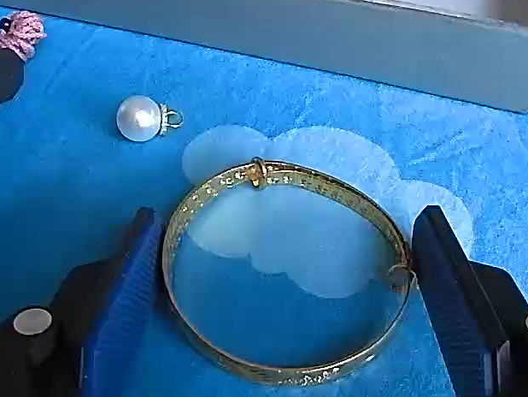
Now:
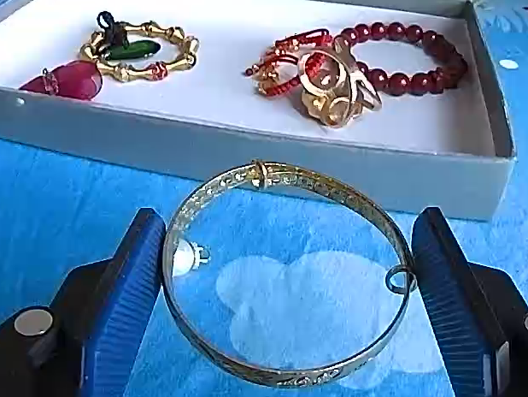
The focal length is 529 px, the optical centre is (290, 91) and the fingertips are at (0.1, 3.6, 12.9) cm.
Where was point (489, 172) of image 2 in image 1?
out of view
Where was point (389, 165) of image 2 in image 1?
[414, 34]
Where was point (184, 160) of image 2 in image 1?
[185, 22]
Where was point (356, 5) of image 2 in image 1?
out of view
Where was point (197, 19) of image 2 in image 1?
out of view
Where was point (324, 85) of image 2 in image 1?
out of view
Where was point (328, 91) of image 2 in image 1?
out of view
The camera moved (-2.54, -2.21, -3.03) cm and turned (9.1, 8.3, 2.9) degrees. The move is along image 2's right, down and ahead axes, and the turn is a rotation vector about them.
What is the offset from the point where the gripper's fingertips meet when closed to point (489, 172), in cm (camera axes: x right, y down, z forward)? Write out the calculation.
In image 1: out of view, so can't triangulate
Depth ≈ 18.4 cm
Right of the camera ≈ 7.4 cm
Down from the camera ≈ 3.0 cm
Offset = (right, down, depth) − fingertips = (7.4, 3.0, 18.4) − (0.1, 3.6, 12.9) = (7.3, -0.6, 5.5) cm
Would the fingertips close on that exact spot? no
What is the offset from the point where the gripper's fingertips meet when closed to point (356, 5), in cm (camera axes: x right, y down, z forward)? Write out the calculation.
In image 1: out of view, so can't triangulate
Depth ≈ 34.0 cm
Right of the camera = (x − centre x) × depth ÷ focal length = (356 − 290) × 34.0 ÷ 529 = 4.2 cm
Down from the camera = (y − centre y) × depth ÷ focal length = (5 − 91) × 34.0 ÷ 529 = -5.5 cm
Offset = (right, down, depth) − fingertips = (4.2, -5.5, 34.0) − (0.1, 3.6, 12.9) = (4.1, -9.1, 21.1) cm
Would the fingertips close on that exact spot? no
